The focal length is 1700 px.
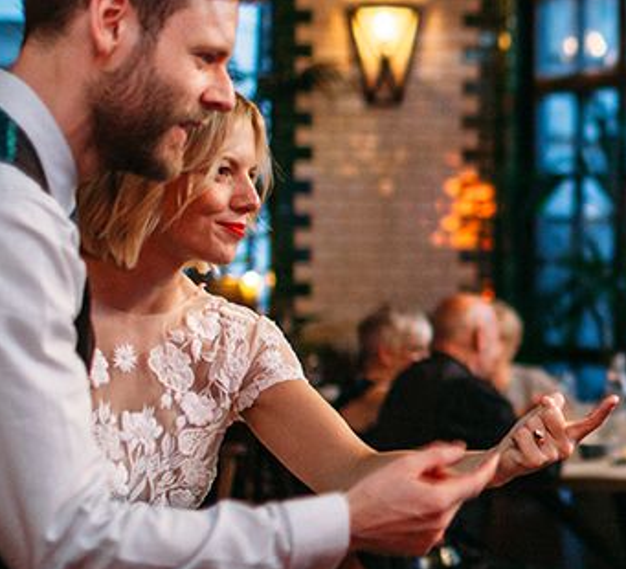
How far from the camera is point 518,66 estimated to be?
8270mm

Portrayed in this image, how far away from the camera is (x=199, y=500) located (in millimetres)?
2258

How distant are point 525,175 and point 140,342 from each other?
239 inches

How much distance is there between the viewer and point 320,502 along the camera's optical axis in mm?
1477

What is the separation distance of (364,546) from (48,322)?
1.19 feet

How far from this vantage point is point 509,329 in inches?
238

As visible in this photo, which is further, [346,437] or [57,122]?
[346,437]

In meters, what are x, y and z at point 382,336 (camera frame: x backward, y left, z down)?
(-5.38, -0.22, 0.17)

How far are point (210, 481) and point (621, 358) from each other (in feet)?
13.8

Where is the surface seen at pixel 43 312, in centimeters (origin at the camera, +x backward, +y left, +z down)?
(-143, 22, 2)

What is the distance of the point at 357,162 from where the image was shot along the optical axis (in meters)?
8.27

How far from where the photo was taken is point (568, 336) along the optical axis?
7.86 meters

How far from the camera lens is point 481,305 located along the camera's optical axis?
17.2ft

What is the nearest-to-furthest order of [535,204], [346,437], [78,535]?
1. [78,535]
2. [346,437]
3. [535,204]

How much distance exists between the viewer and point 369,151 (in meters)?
8.26

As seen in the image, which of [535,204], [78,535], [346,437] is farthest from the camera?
[535,204]

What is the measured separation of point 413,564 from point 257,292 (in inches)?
144

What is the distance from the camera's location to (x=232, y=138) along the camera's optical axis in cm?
223

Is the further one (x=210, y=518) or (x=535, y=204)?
(x=535, y=204)

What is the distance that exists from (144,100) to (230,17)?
12 centimetres

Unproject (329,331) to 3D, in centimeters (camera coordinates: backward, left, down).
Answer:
(-811, -8, 22)

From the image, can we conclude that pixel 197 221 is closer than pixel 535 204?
Yes

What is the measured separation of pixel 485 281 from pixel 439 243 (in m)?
0.31
